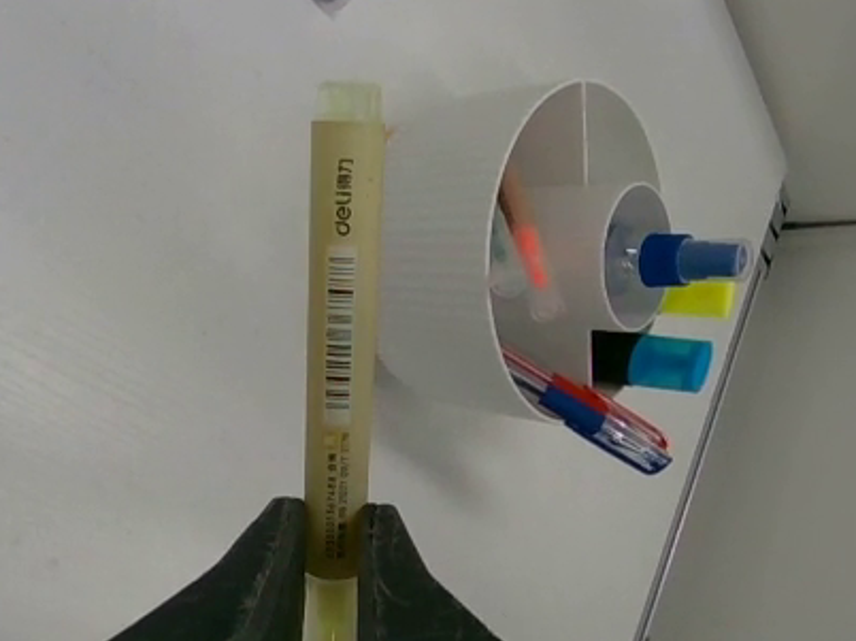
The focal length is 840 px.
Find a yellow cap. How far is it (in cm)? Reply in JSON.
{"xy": [705, 299], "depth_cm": 38.7}
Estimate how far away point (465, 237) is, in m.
0.32
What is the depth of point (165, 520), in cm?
33.8
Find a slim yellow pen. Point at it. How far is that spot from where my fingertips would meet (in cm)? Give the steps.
Where the fingertips would meet: at (329, 519), depth ≈ 14.9 cm
Slim yellow pen: at (348, 128), depth ≈ 12.3 cm
Ahead = object depth - fingertip depth = 12.3 - 14.9 = -2.6 cm
Right of the fingertips ≈ 0.4 cm
Down from the fingertips ≈ -6.1 cm
Distance = √(ahead² + right² + down²) = √((-2.6)² + 0.4² + (-6.1)²) = 6.6 cm
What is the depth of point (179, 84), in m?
0.32
